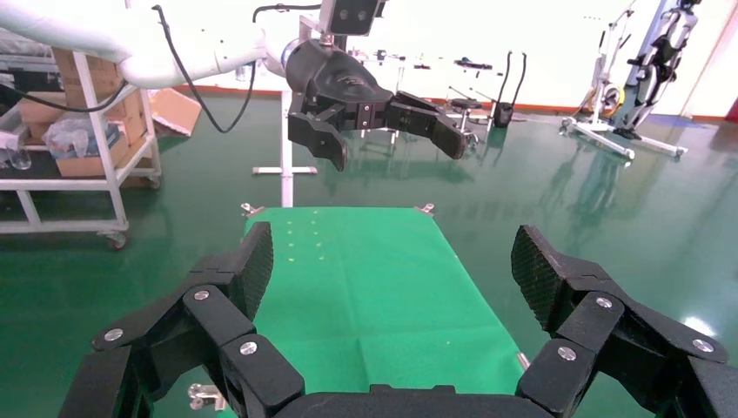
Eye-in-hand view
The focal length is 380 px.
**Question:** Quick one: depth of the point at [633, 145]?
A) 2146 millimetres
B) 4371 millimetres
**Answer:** B

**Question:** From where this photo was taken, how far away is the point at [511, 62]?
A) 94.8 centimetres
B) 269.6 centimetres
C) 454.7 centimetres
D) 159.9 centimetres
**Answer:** C

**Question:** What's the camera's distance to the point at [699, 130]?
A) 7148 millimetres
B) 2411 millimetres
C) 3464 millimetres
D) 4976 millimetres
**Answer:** D

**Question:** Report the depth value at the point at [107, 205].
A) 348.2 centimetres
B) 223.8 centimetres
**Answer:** B

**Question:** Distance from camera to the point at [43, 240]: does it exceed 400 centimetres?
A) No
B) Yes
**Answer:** A

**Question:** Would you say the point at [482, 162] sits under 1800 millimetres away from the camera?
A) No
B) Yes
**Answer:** A

